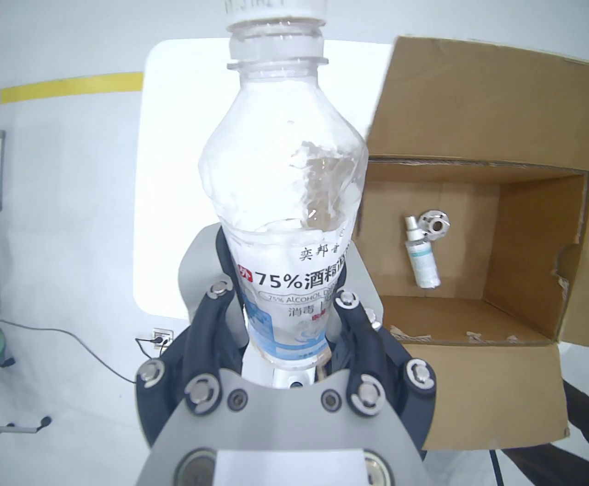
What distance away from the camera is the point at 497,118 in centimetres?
19.0

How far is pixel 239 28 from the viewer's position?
6.2 cm

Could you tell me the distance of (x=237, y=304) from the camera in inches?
3.86

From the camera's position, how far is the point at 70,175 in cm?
110.7

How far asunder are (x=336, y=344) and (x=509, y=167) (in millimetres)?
304

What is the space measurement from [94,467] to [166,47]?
2.24m

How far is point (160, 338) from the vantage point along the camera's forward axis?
1143mm

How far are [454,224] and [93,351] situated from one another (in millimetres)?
1740

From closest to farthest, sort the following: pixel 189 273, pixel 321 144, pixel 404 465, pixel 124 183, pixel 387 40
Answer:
pixel 404 465 → pixel 321 144 → pixel 189 273 → pixel 387 40 → pixel 124 183

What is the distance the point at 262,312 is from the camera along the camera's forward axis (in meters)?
0.11

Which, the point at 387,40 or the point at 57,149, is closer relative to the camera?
the point at 387,40

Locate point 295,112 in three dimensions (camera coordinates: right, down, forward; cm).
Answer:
(0.3, -4.2, 6.9)

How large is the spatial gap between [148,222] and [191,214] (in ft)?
0.33

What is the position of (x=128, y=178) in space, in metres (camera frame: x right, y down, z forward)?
(-0.810, -0.338, 1.087)

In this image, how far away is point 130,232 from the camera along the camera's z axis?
1110 mm

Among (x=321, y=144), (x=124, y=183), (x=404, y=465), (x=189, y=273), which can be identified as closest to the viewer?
(x=404, y=465)

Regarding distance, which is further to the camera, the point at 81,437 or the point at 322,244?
the point at 81,437

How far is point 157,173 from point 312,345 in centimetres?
48.9

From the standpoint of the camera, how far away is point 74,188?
111.2 cm

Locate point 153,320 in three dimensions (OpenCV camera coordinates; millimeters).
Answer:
(-705, 397, 1139)

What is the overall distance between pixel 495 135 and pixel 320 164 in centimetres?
25.2

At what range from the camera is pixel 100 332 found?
116.8 cm

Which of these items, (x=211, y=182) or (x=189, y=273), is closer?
(x=211, y=182)
